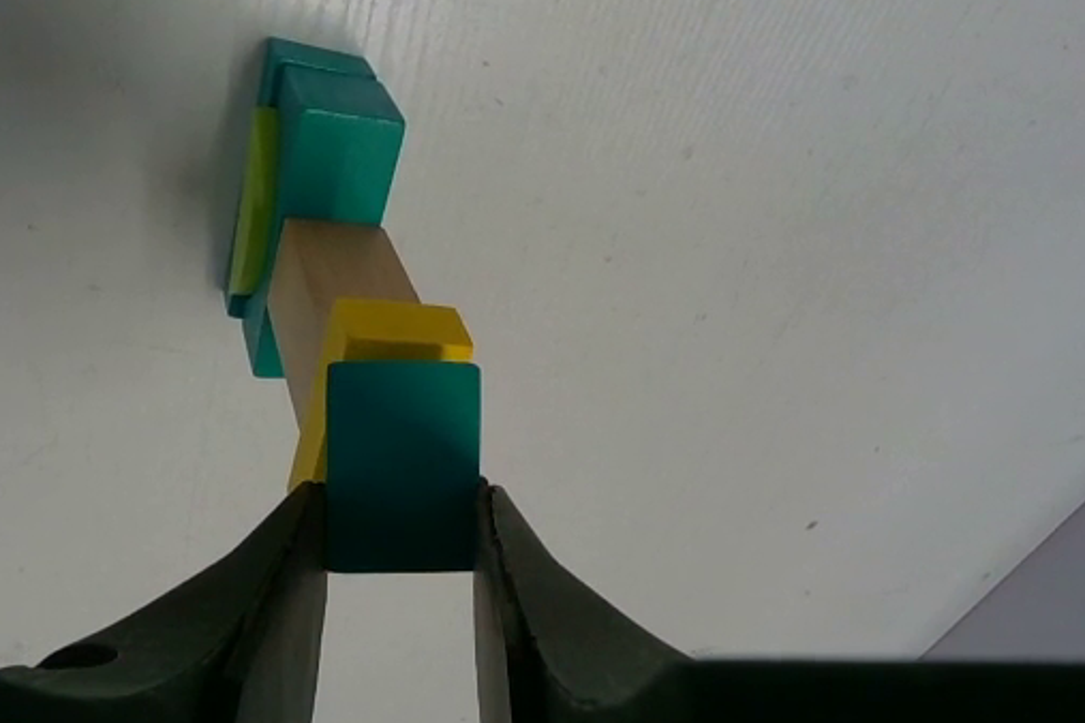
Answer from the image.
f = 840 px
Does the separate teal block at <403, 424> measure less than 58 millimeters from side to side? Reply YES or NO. YES.
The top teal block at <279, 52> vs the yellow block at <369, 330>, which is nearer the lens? The yellow block.
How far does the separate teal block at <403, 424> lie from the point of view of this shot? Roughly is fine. 145 millimeters.
